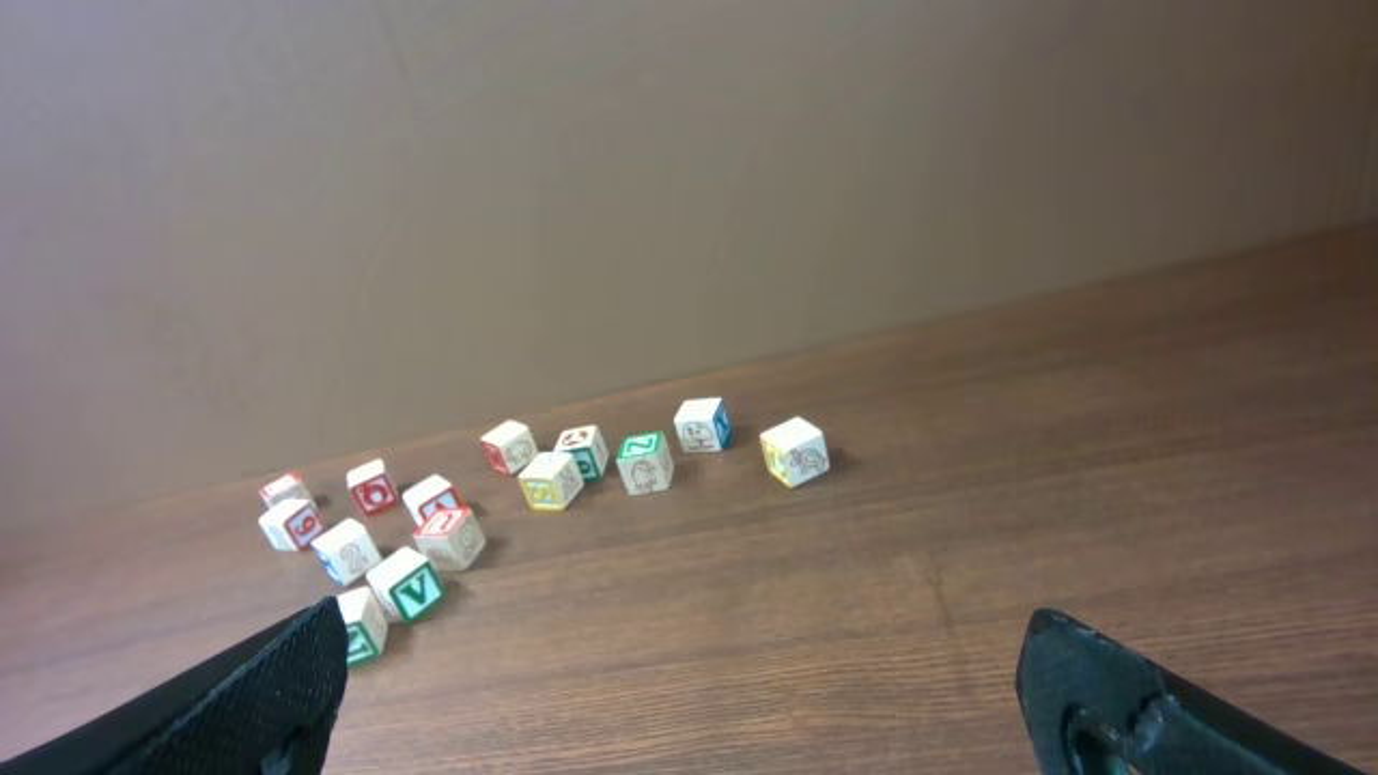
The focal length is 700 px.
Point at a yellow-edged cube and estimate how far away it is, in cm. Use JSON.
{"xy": [795, 451], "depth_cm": 43.5}
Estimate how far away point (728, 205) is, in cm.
57.7
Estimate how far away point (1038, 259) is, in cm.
58.9
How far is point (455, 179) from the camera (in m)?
0.57
